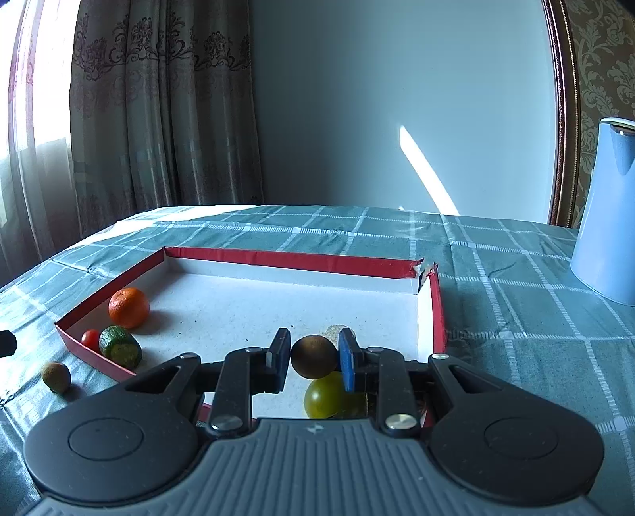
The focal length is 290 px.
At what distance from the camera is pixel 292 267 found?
0.310m

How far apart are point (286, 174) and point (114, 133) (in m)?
0.756

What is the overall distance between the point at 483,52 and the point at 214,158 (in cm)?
111.9

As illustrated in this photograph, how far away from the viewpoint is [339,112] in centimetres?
104.1

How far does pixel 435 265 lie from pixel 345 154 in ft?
3.079

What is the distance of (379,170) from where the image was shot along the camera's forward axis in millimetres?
1051

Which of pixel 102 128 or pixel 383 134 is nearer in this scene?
pixel 102 128

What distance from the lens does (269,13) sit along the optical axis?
98.3 cm

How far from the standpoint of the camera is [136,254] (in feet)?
1.400

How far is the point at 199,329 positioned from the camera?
24.8cm

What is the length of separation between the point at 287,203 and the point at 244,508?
133.8 cm

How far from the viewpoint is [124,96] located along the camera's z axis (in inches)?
28.58

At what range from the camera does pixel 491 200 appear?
852 millimetres

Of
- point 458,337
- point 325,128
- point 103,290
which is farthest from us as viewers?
point 325,128

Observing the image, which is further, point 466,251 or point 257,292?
point 466,251

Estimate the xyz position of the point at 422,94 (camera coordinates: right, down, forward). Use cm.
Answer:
(36.9, -57.9, 84.7)

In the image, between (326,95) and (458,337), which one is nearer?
(458,337)

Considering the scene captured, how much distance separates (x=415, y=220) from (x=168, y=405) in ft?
1.694

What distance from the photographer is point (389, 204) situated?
3.562 feet

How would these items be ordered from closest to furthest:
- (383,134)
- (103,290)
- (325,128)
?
(103,290) → (383,134) → (325,128)

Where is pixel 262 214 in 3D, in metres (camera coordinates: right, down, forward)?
(-0.101, -0.097, 0.575)

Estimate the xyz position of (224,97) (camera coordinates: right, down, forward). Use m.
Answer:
(-0.378, -0.706, 1.076)

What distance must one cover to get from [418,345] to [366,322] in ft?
0.169
